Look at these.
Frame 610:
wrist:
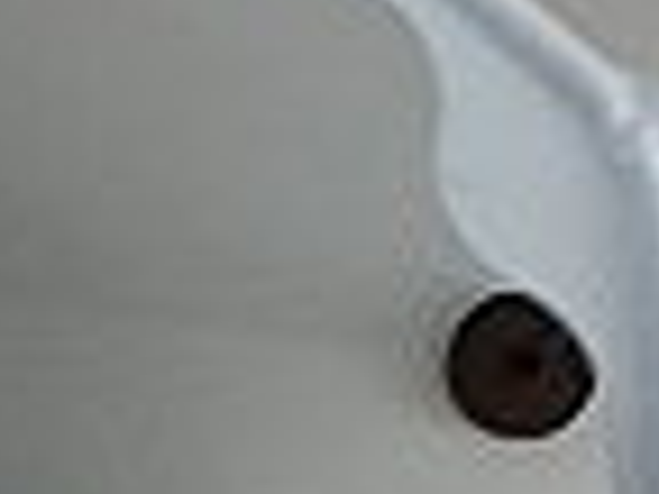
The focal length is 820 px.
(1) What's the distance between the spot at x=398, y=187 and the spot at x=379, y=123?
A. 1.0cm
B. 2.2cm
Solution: B.
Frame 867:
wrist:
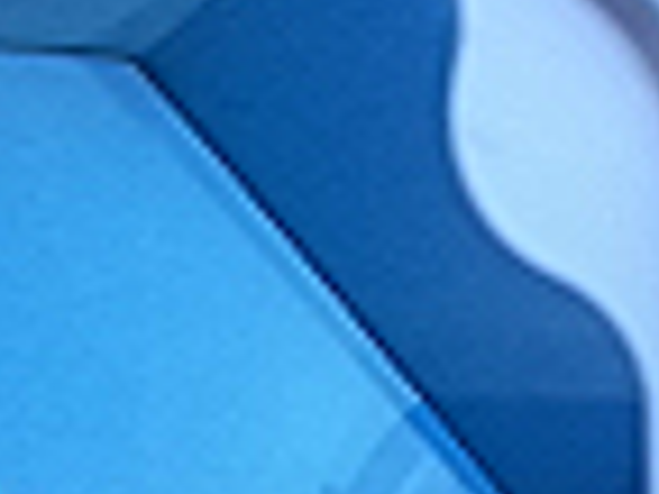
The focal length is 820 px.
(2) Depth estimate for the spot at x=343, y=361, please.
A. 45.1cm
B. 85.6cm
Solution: B.
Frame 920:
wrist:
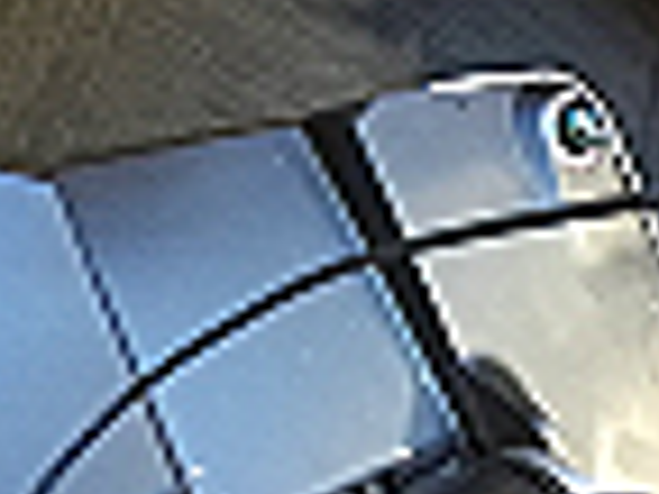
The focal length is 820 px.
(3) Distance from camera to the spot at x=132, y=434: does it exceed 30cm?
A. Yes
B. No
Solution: A.
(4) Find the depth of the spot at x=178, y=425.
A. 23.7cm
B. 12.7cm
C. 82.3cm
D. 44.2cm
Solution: D.
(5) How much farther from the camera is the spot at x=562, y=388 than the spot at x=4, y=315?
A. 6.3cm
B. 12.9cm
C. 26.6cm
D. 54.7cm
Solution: B.
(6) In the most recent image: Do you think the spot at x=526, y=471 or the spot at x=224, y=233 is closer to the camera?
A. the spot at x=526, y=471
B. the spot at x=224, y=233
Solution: A.
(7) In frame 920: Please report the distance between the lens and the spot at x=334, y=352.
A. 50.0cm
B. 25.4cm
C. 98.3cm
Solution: A.
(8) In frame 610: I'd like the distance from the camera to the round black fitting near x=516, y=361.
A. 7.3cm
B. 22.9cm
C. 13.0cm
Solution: B.
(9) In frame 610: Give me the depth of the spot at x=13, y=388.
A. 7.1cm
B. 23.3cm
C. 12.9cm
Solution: B.
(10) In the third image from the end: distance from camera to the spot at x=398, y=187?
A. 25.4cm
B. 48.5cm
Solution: A.
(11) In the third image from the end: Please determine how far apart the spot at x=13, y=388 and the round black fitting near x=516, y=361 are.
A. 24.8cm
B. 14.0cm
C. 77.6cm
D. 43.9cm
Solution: B.
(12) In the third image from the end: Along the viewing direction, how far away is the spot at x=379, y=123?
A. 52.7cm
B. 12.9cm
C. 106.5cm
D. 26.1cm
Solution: D.
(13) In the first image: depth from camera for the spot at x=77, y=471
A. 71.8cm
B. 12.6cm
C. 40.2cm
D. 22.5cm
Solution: D.
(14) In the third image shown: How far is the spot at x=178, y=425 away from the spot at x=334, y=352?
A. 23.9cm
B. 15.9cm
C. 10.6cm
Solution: C.
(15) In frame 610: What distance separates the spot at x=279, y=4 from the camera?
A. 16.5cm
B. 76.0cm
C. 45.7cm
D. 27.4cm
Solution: D.
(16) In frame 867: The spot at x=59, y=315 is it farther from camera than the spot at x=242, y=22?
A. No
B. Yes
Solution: A.
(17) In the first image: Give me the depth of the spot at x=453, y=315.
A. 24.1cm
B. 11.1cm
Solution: A.
